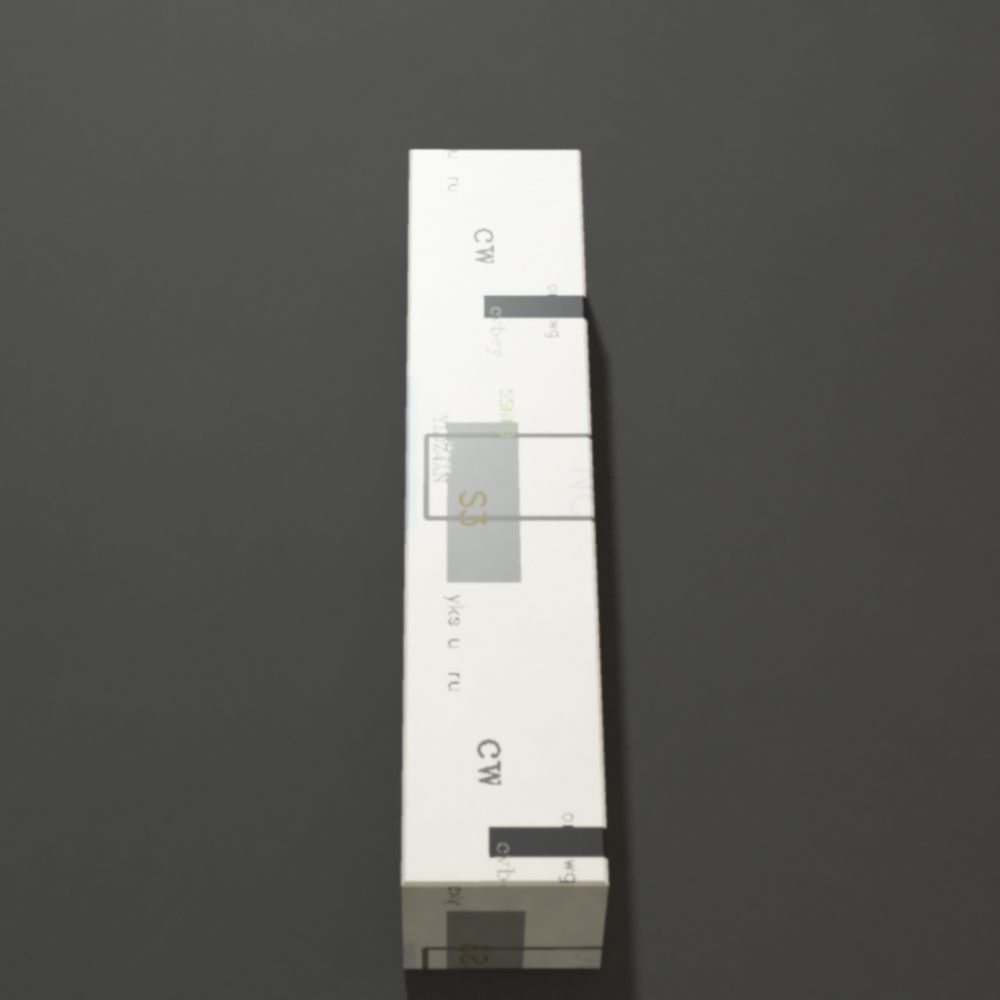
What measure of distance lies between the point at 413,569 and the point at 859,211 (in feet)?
0.591

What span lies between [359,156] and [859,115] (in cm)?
13.1

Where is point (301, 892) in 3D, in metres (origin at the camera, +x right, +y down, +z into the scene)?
(-0.042, 0.083, 0.575)

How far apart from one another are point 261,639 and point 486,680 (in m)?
0.072

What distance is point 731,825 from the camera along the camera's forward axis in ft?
1.924

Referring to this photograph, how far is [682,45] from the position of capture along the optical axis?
0.723 metres

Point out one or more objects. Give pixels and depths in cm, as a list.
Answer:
- box (500, 572): 57.8 cm

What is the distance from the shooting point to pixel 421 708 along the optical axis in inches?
21.96

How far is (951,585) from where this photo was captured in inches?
24.56

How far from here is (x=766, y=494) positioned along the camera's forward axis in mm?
638

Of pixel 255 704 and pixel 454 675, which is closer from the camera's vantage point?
pixel 454 675

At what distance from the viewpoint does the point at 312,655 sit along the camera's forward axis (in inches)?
24.01

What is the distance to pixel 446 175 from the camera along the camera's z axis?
0.643 m

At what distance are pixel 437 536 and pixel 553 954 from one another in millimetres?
92

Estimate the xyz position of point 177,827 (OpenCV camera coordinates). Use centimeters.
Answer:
(-6.9, 7.0, 58.4)

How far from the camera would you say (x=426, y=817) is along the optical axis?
21.38 inches

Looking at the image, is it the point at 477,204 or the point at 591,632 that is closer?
the point at 591,632
